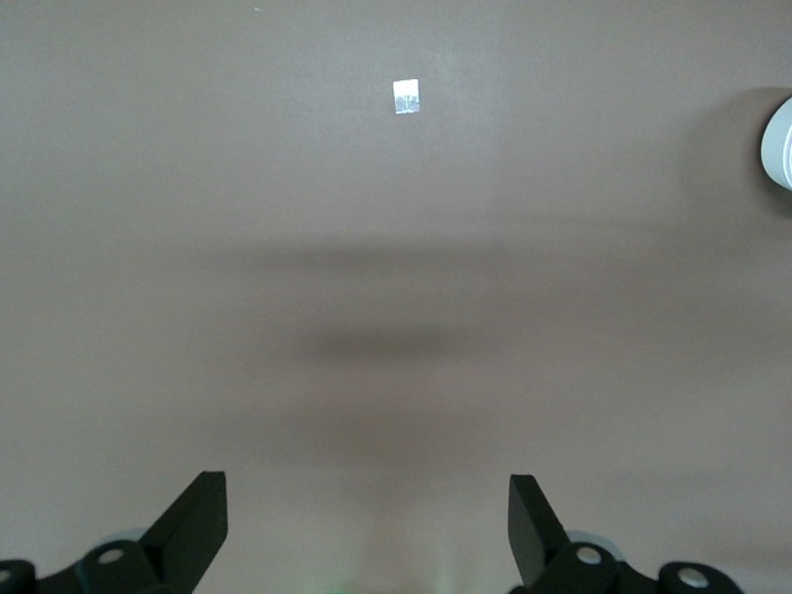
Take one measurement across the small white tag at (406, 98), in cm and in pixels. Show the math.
Real span ≈ 3.0 cm
Edge pixels: (405, 81), (407, 113)
Span in the image = sqrt((407 - 405)^2 + (113 - 81)^2) = 32 px
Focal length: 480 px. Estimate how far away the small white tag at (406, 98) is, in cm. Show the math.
Depth = focal length * real span / span in the image = 480 * 3.0 / 32 = 45.0 cm
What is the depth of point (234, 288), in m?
0.531
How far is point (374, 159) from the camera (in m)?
0.491
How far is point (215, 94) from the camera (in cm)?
47.0
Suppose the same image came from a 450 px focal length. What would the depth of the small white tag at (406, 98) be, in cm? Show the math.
Depth = focal length * real span / span in the image = 450 * 3.0 / 32 = 42.2 cm
